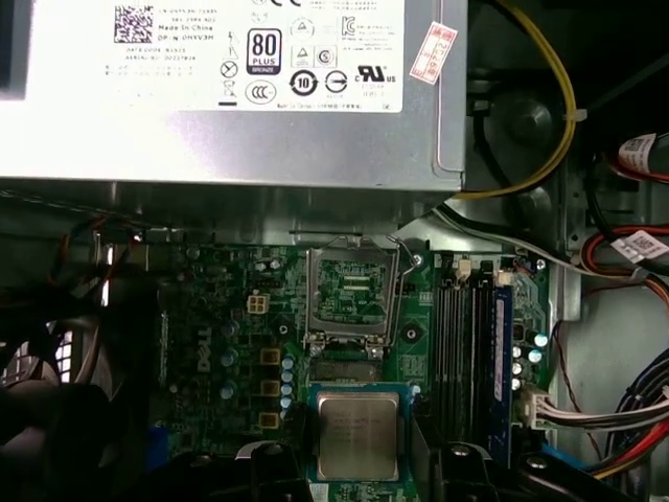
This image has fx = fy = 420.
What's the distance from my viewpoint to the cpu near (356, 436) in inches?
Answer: 5.8 inches
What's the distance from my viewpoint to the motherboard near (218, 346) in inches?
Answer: 9.6 inches
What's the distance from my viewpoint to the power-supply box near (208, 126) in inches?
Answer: 4.1 inches
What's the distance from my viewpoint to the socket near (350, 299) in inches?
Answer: 9.6 inches
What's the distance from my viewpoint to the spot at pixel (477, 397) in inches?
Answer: 9.2 inches
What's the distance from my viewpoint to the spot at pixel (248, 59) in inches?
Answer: 4.1 inches
